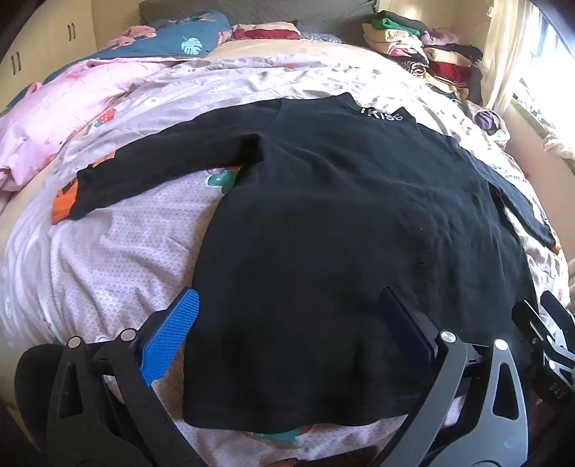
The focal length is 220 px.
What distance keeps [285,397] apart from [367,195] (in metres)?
0.195

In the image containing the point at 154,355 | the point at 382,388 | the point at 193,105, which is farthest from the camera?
the point at 193,105

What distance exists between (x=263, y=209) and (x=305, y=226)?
39 millimetres

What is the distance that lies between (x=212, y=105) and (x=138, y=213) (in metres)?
0.257

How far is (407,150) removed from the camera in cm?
28.7

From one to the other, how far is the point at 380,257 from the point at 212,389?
0.165 m

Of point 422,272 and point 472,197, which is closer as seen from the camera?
point 422,272

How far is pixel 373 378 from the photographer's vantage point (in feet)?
0.409

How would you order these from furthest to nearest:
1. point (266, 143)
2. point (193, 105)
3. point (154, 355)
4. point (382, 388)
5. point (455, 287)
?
1. point (193, 105)
2. point (266, 143)
3. point (455, 287)
4. point (382, 388)
5. point (154, 355)

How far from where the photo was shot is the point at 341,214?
0.638ft

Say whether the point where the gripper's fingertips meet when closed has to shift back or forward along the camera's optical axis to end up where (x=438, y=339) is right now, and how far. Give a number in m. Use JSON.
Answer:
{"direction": "back", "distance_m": 0.069}

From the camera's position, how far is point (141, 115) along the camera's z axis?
1.038 ft

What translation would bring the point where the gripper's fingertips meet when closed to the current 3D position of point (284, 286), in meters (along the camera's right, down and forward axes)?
(-0.002, 0.007, 0.027)

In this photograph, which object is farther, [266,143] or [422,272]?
[266,143]

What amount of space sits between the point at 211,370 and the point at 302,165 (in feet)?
0.704

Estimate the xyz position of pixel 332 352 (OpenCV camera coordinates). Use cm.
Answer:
(3.2, 8.6, 13.5)

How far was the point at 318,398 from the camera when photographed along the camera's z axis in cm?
11.7

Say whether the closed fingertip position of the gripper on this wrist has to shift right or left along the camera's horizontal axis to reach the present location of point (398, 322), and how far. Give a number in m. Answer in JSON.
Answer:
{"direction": "right", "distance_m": 0.051}

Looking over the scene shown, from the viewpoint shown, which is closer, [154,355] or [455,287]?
[154,355]

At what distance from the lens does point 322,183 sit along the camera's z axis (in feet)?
0.729

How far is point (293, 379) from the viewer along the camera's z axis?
0.123m

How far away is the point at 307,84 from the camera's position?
42.8 cm

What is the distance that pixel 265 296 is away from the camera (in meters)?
0.153

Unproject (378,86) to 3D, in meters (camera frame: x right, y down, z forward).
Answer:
(0.268, -0.415, 0.509)

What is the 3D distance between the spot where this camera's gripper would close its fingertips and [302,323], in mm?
36

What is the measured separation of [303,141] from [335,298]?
0.647 feet

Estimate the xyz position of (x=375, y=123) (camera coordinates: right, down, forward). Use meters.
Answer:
(0.148, -0.178, 0.321)
